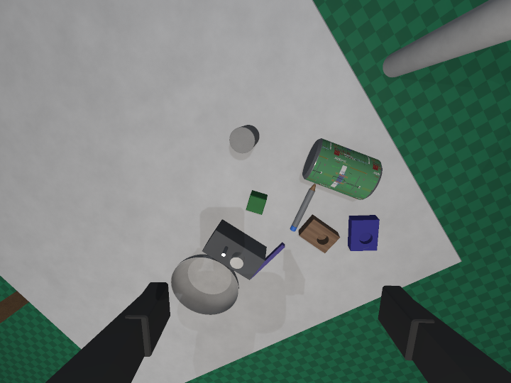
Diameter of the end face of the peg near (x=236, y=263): 2.6 centimeters
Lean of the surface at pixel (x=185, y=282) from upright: 46 deg
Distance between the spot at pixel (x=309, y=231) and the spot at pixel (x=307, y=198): 6.5 centimeters
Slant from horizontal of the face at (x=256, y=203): 0 deg
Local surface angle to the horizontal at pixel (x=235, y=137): 0 deg
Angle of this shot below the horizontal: 71 deg
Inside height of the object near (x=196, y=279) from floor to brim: 3.8 centimeters
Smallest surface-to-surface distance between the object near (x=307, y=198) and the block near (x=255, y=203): 6.6 centimeters
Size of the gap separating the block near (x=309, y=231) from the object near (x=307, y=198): 0.6 centimeters
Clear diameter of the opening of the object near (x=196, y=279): 14.7 centimeters
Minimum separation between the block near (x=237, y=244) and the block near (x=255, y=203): 6.0 centimeters
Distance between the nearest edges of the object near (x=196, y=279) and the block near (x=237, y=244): 0.5 centimeters
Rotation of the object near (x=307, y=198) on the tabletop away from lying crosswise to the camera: 69 deg
